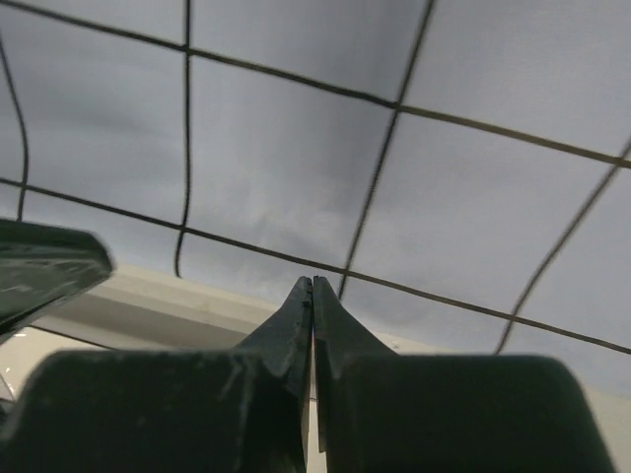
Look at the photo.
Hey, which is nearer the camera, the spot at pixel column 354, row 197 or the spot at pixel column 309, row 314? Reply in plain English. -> That's the spot at pixel column 309, row 314.
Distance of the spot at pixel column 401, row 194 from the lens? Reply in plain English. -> Close to 0.162 m.
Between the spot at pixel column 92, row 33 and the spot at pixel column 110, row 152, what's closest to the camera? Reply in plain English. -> The spot at pixel column 92, row 33 is nearer.
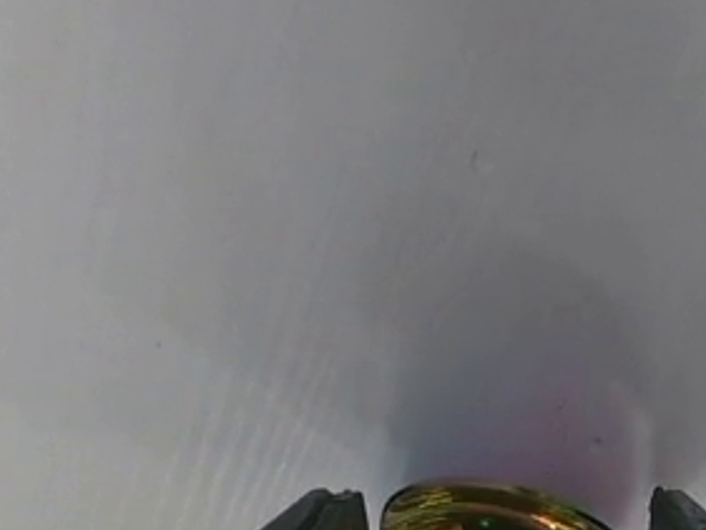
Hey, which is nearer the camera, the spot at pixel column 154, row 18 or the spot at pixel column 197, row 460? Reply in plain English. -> That's the spot at pixel column 154, row 18.
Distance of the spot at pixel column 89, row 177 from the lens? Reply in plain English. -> Close to 0.154 m.
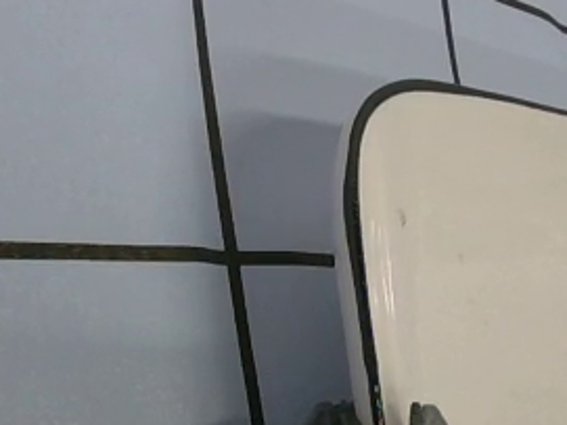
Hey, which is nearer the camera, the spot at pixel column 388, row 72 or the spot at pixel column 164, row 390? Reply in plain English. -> That's the spot at pixel column 164, row 390.
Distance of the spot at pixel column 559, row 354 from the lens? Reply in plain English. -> Close to 0.191 m.
